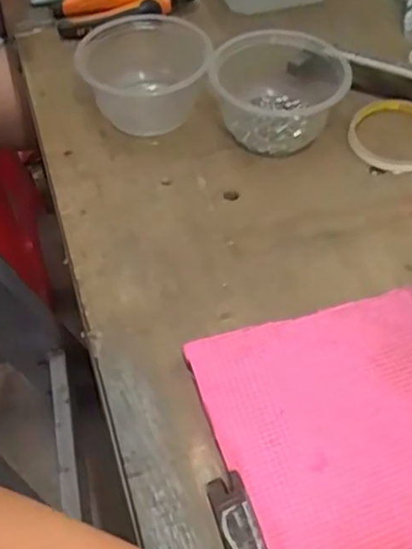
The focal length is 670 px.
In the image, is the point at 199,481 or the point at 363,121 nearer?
the point at 199,481

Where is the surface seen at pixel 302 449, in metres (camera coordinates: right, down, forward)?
(0.058, 0.105, 0.407)

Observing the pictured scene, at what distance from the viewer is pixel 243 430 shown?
413 mm

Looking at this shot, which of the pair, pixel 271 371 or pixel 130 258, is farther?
pixel 130 258

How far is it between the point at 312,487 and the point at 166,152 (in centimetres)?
31.0

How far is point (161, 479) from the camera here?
0.406 metres

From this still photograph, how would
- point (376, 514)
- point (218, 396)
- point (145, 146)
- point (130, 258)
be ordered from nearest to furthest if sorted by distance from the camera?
point (376, 514)
point (218, 396)
point (130, 258)
point (145, 146)

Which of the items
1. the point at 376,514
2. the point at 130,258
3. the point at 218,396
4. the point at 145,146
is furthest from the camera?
the point at 145,146

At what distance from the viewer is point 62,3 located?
0.693 m

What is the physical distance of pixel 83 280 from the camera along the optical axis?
49.5 centimetres

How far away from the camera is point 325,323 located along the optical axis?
46.5cm

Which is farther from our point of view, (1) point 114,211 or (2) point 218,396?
(1) point 114,211

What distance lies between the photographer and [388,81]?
61.2cm

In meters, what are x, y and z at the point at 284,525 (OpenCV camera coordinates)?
(0.044, 0.140, 0.379)

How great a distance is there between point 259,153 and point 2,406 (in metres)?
0.802

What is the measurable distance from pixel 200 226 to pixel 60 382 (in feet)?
1.937

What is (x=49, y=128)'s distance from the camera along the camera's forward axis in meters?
0.619

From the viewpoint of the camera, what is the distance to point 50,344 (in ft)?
3.394

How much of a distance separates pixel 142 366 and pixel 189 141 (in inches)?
8.76

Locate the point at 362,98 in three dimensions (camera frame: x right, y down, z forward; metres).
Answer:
(0.142, -0.160, 0.614)

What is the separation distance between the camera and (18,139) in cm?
92.4

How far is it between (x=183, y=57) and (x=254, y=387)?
1.064 feet

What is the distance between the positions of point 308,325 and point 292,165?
6.57 inches
